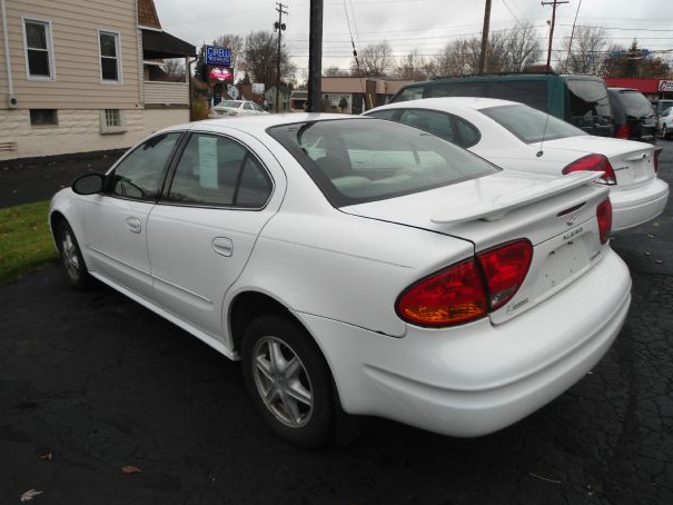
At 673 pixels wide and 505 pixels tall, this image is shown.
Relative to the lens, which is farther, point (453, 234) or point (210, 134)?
point (210, 134)

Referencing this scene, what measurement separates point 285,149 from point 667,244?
509cm

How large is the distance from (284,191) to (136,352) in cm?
183

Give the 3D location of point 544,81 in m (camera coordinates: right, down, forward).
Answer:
(2.69, -2.21, 7.31)

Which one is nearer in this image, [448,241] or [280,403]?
[448,241]

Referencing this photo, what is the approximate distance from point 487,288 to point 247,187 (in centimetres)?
139

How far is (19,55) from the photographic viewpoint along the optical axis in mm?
14614

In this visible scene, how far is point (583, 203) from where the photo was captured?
8.60 ft

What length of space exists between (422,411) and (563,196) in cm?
122

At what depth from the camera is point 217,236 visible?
2941 mm

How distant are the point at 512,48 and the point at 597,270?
70.5 metres

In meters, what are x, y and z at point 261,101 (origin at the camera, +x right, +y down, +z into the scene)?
(-8.80, -17.81, 67.05)

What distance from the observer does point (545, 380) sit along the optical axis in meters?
2.20

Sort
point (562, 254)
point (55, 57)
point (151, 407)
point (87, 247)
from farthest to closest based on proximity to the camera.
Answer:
point (55, 57), point (87, 247), point (151, 407), point (562, 254)

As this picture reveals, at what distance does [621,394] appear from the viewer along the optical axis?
10.3 ft

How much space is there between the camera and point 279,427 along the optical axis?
280cm

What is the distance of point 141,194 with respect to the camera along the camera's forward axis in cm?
378

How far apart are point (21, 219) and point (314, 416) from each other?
6.73 metres

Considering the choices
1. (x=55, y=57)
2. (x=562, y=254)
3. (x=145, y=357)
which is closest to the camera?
(x=562, y=254)

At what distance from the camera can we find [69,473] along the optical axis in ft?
8.53

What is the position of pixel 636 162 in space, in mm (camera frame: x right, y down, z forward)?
(2724, -813, 5127)

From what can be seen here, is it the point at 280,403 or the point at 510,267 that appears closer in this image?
the point at 510,267

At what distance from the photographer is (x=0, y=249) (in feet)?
20.0
